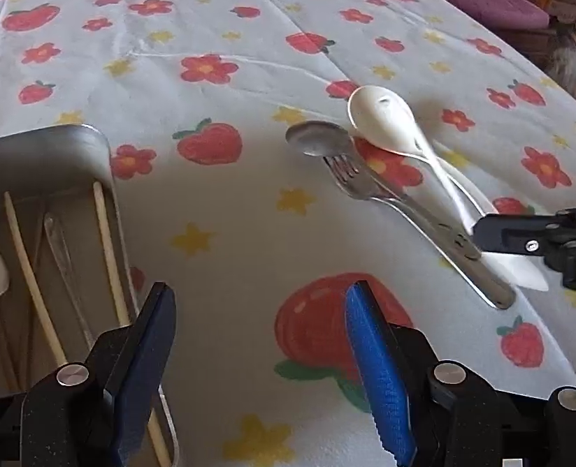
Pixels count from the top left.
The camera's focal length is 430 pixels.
Prompt: What's the distance between pixel (324, 440) and pixel (354, 465), in meters? Return JSON.
Response: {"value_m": 0.020}

Prompt: Say the depth of pixel (163, 160). [meters] Return JSON.
Response: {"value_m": 0.295}

Prompt: Determine the distance from pixel (567, 25) to pixel (368, 16). [meters] Return JSON.
Response: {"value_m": 1.405}

Prompt: Please tell me the depth of pixel (354, 465) as seen from the camera. [meters] Return JSON.
Response: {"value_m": 0.187}

Prompt: How far does pixel (324, 440) lie from the point of view of this shot, in meters? Return JSON.
Response: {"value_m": 0.194}

Prompt: At what distance from the camera does pixel (567, 151) appear, in meters? Return JSON.
Response: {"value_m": 0.379}

Prompt: Out of pixel (567, 25) and pixel (368, 16), which one is the farther away? Return JSON.
Response: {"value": "pixel (567, 25)"}

Prompt: Please report the distance between the lens and pixel (529, 53). [meters] Return JSON.
Response: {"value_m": 1.081}

